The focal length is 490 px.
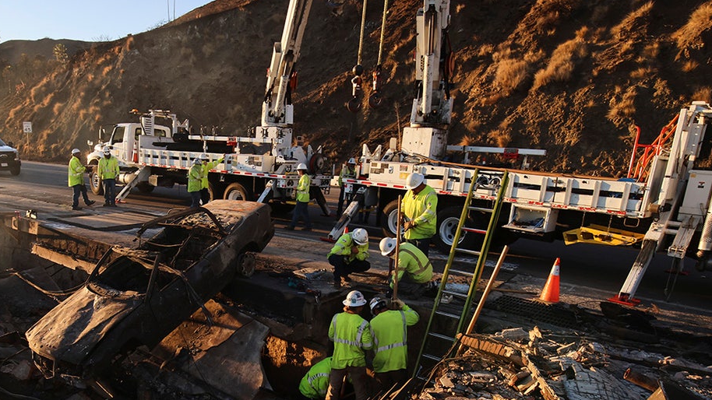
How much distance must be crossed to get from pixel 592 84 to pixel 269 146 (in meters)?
12.0

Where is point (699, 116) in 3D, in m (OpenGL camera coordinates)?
(5.38, 1.30, -7.85)

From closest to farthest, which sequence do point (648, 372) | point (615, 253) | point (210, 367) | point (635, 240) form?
point (648, 372)
point (210, 367)
point (635, 240)
point (615, 253)

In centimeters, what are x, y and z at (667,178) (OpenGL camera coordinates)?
(491, 33, -785)

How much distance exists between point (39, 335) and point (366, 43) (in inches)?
965

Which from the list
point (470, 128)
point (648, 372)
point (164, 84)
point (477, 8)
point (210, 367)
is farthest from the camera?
point (164, 84)

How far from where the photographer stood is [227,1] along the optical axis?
134ft

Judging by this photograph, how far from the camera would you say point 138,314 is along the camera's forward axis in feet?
17.8

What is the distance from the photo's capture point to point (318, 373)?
18.3ft

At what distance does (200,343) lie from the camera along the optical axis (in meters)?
6.59

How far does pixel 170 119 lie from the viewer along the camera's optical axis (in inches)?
671

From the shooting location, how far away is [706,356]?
554cm

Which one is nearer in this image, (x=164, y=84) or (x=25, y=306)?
(x=25, y=306)

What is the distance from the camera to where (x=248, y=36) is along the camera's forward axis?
108 feet

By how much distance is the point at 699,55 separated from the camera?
16.8m

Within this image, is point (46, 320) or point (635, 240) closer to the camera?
point (46, 320)

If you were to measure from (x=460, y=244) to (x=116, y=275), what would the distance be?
6.34 meters

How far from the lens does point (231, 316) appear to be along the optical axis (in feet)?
22.3

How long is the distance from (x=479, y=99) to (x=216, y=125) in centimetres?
1689

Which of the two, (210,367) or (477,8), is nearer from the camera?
(210,367)

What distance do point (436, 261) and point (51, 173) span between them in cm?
2127

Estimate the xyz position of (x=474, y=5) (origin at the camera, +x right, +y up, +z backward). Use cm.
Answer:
(558, 916, -2354)

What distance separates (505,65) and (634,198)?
13316mm
